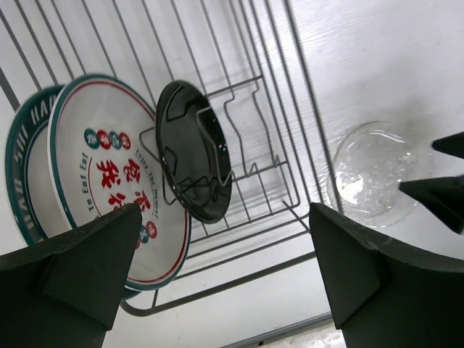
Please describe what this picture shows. A wire dish rack holds plates, including a white one with red characters, and a dark oval object, while a clear, round object rests on the pale surface beside the rack and dark gripper parts appear at the edges.
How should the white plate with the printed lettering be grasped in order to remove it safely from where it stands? Grip its rim and lift gently.
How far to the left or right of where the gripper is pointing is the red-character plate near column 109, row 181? Left: 10.3 centimeters.
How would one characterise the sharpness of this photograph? Slightly soft and grainy.
